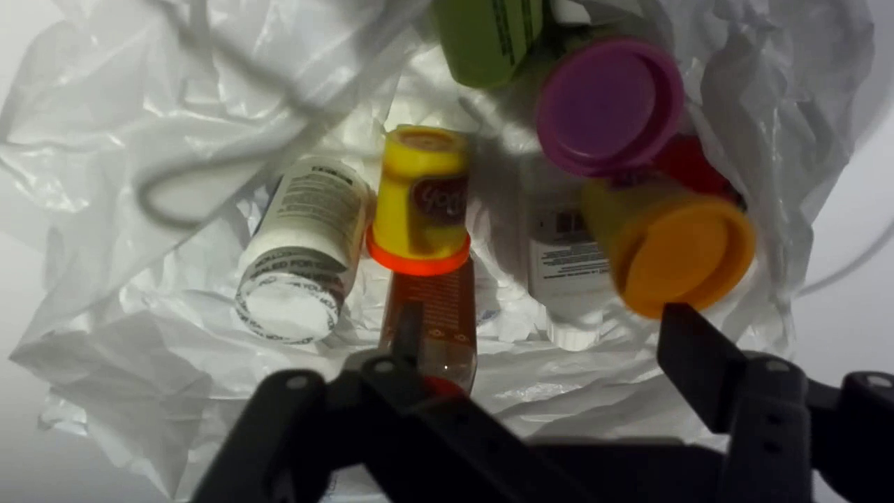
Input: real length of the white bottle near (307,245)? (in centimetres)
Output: about 8.9 centimetres
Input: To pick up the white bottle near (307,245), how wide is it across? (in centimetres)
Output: about 4.4 centimetres
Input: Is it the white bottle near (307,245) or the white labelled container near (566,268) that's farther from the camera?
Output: the white labelled container
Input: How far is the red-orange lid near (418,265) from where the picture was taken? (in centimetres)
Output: about 22.3 centimetres
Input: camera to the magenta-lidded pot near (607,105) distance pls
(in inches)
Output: about 7.3 inches
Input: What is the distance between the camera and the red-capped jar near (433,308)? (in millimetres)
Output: about 239 millimetres
